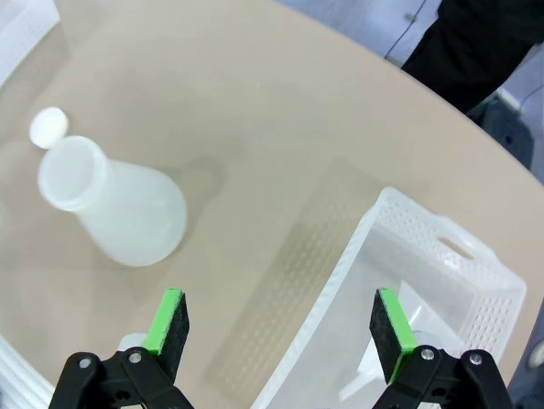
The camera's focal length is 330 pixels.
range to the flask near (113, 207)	21.4 cm
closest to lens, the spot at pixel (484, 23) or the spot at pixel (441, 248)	the spot at pixel (441, 248)
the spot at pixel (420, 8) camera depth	152.5 cm
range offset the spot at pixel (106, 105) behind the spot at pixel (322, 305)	9.6 cm
